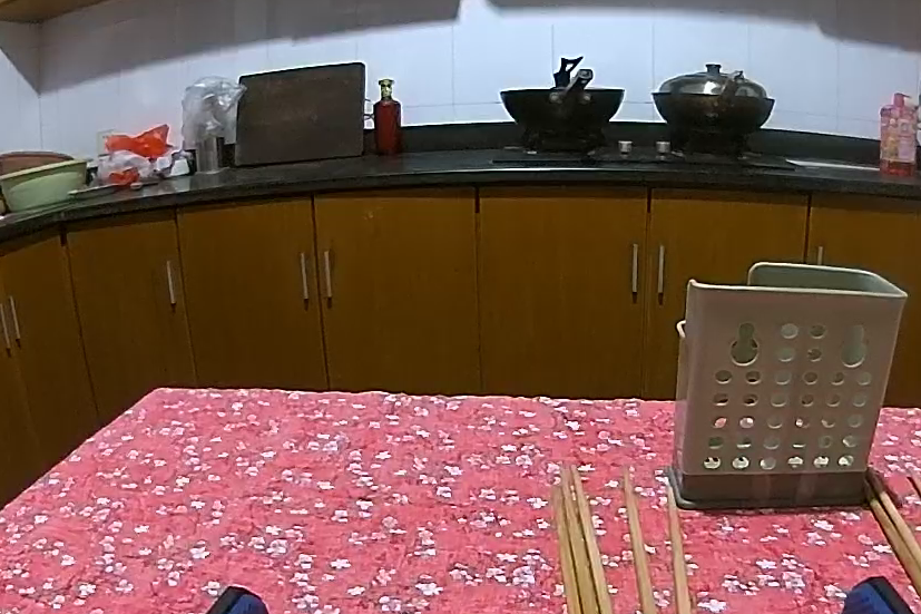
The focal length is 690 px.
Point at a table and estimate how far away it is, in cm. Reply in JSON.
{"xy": [337, 536], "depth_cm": 38.3}
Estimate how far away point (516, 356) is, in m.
1.586
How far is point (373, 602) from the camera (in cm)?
32.9
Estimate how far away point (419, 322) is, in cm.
155.5
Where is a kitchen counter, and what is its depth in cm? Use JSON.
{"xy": [449, 168], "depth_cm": 148.1}
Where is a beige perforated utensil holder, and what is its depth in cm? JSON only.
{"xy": [789, 382], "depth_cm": 38.8}
